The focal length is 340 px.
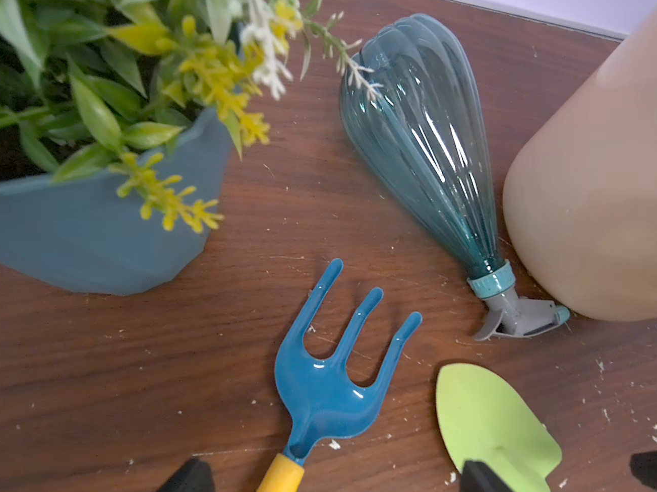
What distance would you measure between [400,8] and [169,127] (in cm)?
38.9

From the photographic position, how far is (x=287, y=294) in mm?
223

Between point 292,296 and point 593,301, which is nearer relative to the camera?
point 292,296

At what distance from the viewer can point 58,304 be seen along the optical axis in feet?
0.604

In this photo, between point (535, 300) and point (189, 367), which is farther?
point (535, 300)

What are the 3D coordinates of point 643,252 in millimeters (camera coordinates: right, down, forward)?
(191, 4, 204)

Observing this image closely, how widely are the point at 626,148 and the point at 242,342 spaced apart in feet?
0.810

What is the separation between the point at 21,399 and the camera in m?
0.163

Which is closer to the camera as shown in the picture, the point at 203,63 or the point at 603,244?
the point at 203,63

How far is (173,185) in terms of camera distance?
113 millimetres

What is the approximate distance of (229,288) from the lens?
21.4 centimetres

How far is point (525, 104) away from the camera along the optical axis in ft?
1.290

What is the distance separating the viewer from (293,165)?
0.870 feet

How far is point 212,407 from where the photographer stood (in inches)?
7.26

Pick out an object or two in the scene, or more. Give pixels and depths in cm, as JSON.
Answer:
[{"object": "blue fork", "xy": [326, 391], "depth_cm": 19.9}, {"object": "teal spray bottle", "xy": [429, 155], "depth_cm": 23.3}]

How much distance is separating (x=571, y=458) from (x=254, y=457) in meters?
0.227

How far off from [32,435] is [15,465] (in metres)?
0.012

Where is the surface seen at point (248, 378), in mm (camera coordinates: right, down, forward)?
(-47, 74, 196)
